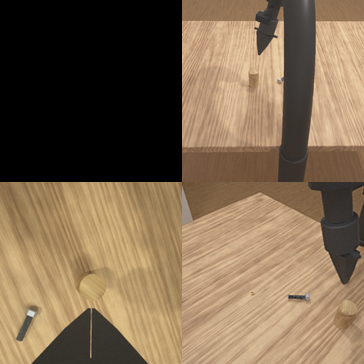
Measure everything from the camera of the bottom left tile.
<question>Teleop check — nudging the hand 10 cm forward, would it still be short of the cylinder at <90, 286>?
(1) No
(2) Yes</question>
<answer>(1)</answer>
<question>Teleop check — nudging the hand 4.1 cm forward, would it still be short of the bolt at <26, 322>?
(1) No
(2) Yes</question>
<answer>(2)</answer>
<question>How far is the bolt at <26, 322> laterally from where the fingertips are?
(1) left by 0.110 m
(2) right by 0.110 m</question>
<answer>(1)</answer>
